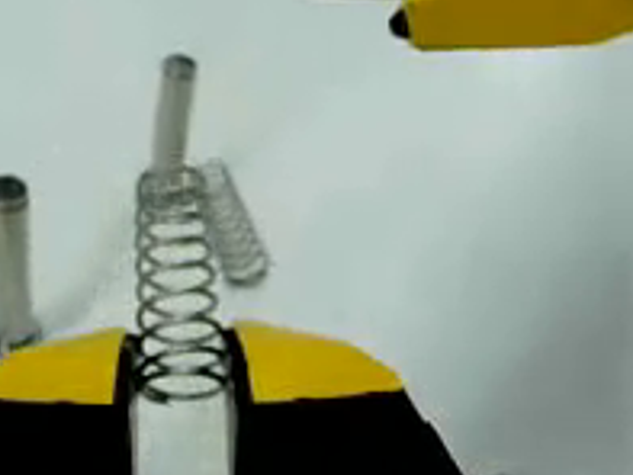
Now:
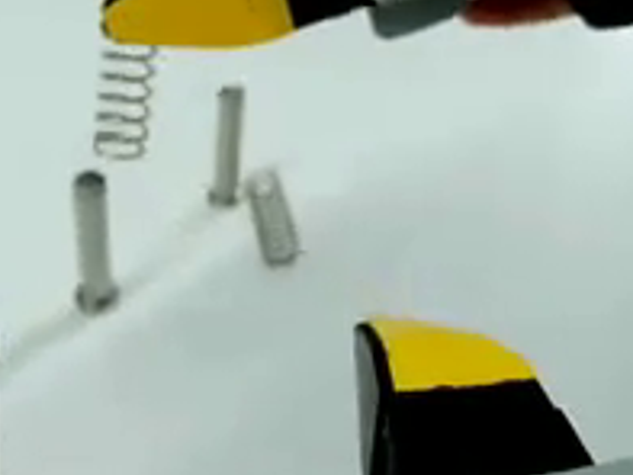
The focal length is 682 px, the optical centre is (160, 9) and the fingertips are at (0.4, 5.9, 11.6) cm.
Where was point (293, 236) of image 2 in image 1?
[257, 248]
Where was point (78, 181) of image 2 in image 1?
out of view
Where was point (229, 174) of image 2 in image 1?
[171, 168]
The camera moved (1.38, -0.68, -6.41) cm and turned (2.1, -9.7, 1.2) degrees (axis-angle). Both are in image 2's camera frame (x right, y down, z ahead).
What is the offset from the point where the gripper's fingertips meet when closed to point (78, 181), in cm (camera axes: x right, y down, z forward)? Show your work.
Same point in image 1: out of view, so can't triangulate
Estimated depth ≈ 22.3 cm
Right of the camera ≈ -2.8 cm
Down from the camera ≈ 5.8 cm
Offset = (right, down, depth) - fingertips = (-2.8, 5.8, 22.3) - (0.4, 5.9, 11.6) = (-3.2, -0.1, 10.7) cm
If I closed now, would that point be between the fingertips? no
